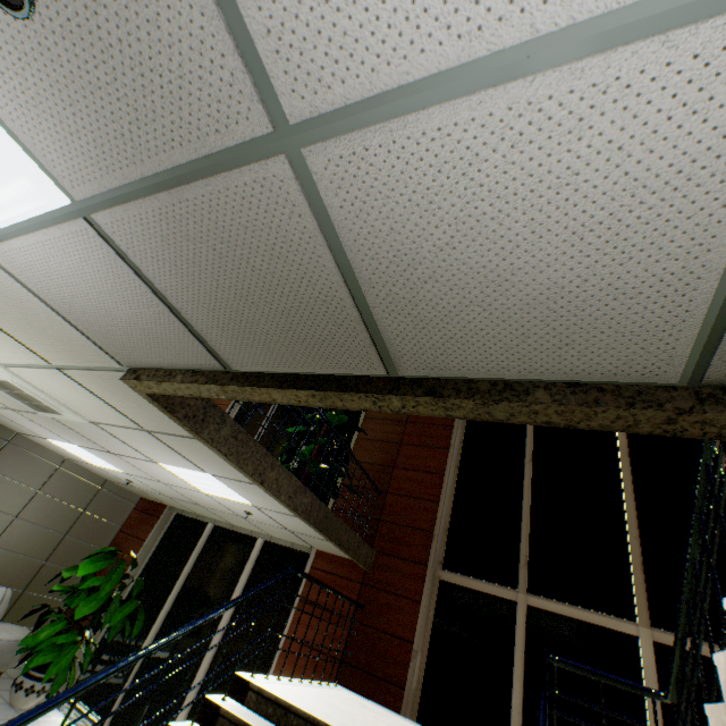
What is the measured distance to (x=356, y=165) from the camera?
3.06 feet

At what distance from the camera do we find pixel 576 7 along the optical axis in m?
0.61

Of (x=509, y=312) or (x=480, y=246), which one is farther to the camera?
(x=509, y=312)

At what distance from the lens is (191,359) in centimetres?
210

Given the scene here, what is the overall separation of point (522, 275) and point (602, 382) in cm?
56

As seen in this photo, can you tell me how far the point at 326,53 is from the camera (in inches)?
30.3

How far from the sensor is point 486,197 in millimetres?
896

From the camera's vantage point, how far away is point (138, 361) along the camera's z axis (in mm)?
2355

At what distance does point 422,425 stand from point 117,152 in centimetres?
675

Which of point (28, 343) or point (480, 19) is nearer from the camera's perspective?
point (480, 19)

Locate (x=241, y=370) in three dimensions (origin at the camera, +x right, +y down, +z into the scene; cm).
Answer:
(-68, 4, 201)

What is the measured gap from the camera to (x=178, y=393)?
233 cm

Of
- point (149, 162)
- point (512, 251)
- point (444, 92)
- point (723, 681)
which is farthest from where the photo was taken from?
point (723, 681)

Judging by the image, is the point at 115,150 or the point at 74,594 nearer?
the point at 115,150

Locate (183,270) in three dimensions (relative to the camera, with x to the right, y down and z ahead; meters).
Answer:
(-0.74, -0.38, 1.49)

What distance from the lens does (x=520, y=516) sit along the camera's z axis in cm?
578

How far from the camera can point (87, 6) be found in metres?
0.84

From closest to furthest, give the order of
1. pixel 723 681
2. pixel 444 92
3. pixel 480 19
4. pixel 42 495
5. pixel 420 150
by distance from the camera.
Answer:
pixel 480 19 → pixel 444 92 → pixel 420 150 → pixel 723 681 → pixel 42 495

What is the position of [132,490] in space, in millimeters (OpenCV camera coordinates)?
(-5212, 2881, 8195)

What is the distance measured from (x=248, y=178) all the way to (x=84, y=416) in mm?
4245

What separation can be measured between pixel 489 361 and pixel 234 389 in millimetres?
1379

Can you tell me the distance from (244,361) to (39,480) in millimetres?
7795

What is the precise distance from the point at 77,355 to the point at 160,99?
2347 millimetres
